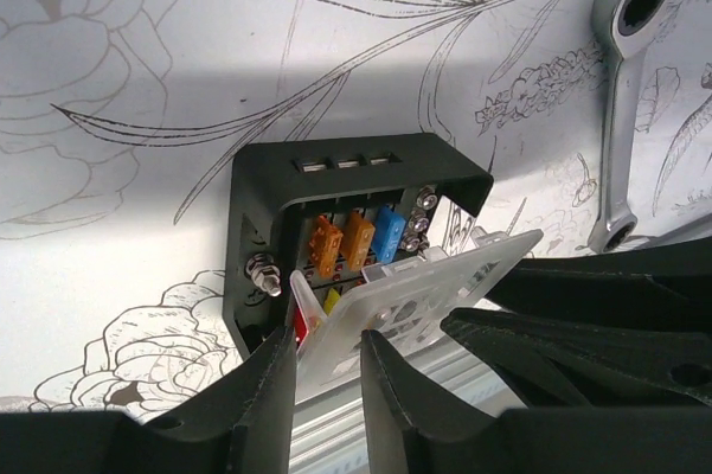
> Side of the silver wrench at (623, 126) with respect to the end effector: left or right? Tell me briefly.
The silver wrench at (623, 126)? right.
> How far to the left or right of where the gripper is pointing is the fuse box at (440, 161)? Tell me briefly.
Close to 44 millimeters right.
> 40 millimeters forward along the gripper axis — would that still leave it short of the fuse box at (440, 161)? Reply YES or NO.
YES
> How far is the silver wrench at (623, 126) beyond where the jaws currently end, along the gripper axis? Tell me briefly.
Roughly 138 millimeters ahead of the tips.
